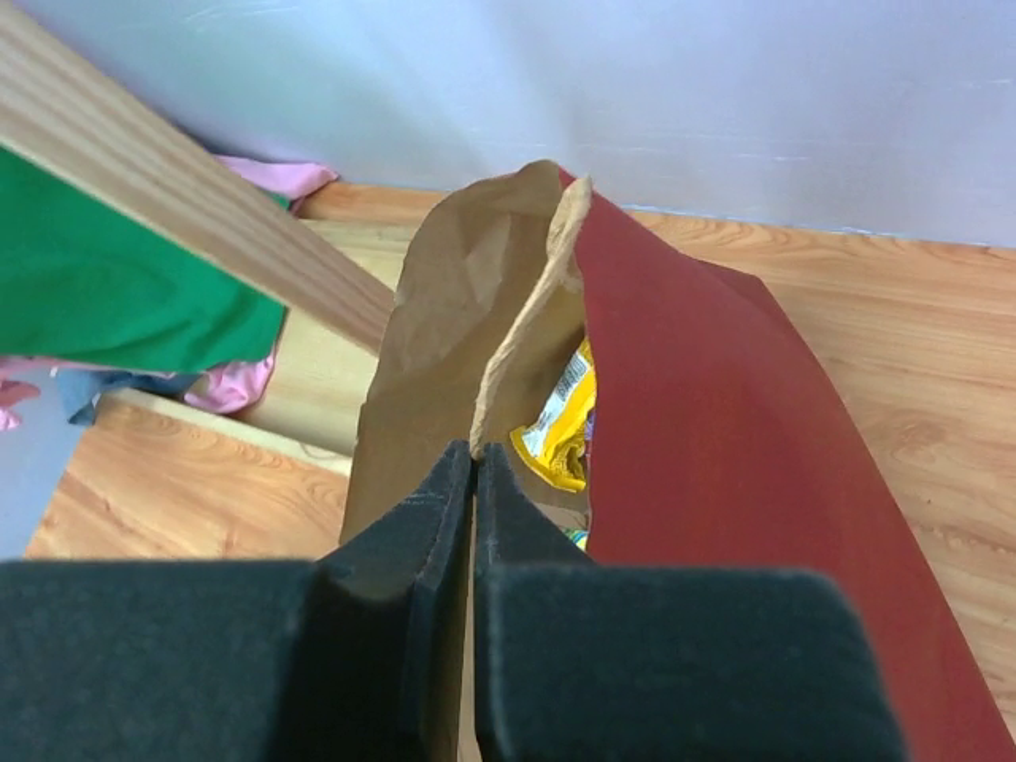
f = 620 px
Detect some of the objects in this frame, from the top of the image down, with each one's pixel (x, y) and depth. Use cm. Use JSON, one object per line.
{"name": "green cloth", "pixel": [81, 280], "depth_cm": 59.4}
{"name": "pink cloth", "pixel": [230, 386], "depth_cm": 65.4}
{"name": "blue cloth", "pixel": [78, 389], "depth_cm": 72.2}

